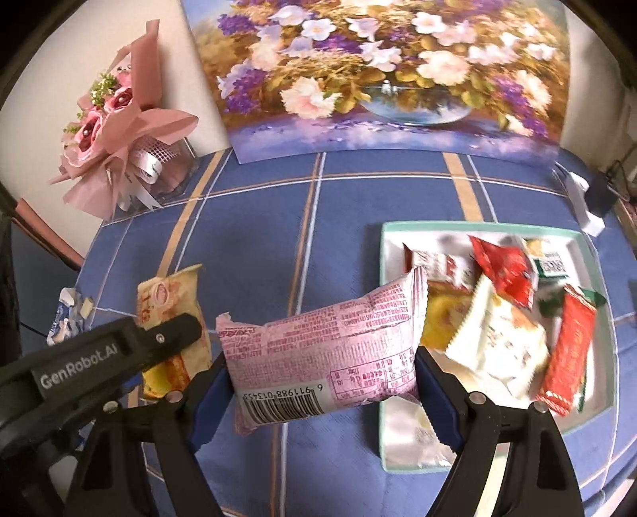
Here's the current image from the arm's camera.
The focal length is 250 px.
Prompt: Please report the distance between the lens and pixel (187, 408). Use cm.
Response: 6.9 cm

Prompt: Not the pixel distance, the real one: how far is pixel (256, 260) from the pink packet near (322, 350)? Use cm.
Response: 21.8 cm

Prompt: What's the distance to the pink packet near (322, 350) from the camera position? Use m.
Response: 0.096 m

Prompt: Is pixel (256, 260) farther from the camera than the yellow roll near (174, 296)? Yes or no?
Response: yes

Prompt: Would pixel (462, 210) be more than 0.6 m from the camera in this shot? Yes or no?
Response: no

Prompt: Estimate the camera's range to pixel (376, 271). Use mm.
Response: 255 mm

